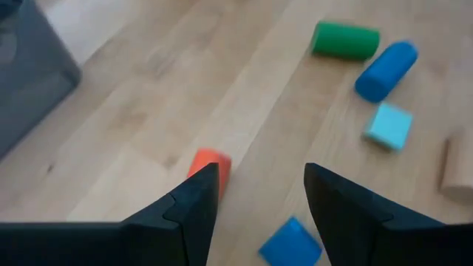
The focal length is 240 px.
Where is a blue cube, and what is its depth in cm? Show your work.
Position in the image: (388, 128)
Opposite edges: (373, 117), (407, 134)
Span in pixels = √((407 - 373)² + (134 - 117)²) = 38 px
Real span ≈ 3.1 cm
Depth = focal length × real span / span in pixels = 240 × 3.1 / 38 = 19.6 cm
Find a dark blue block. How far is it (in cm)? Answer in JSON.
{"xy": [383, 74], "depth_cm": 21.7}
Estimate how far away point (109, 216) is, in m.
0.184
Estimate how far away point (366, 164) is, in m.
0.211
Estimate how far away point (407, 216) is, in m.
0.061
